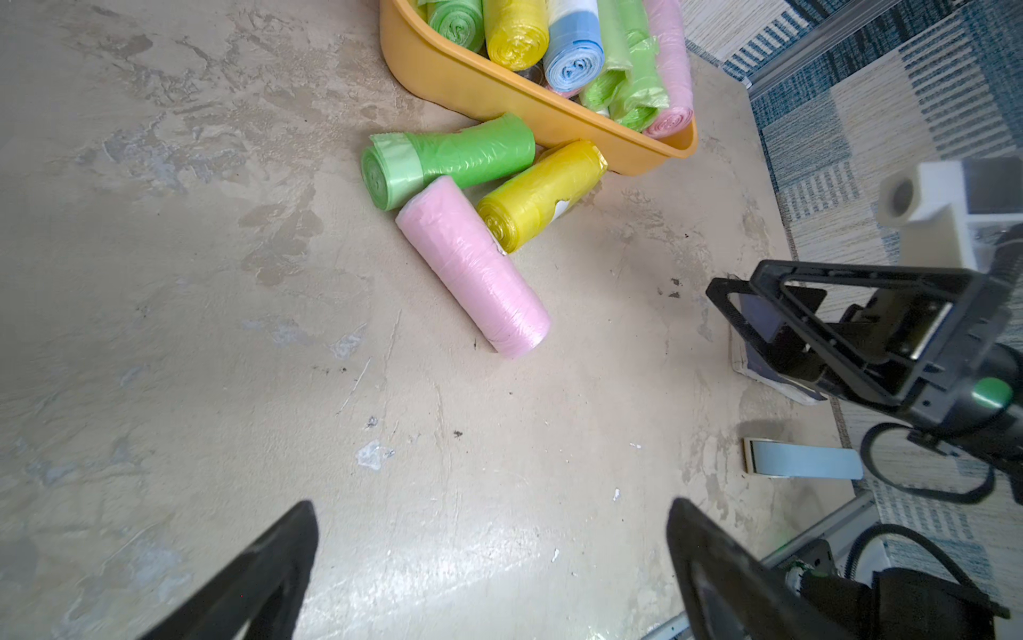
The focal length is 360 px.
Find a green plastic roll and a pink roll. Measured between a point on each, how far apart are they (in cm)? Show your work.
Green plastic roll: at (492, 150), depth ~ 28.9 cm
Pink roll: at (438, 221), depth ~ 24.8 cm
Offset across the image ~ 7.3 cm
Depth offset = 28.9 - 24.8 = 4.1 cm
Straight-line distance = sqrt(offset across the image**2 + depth offset**2) = sqrt(7.3**2 + 4.1**2) = 8.4 cm
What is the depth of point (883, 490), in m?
0.566
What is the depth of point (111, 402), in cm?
17.9
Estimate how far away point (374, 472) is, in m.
0.231
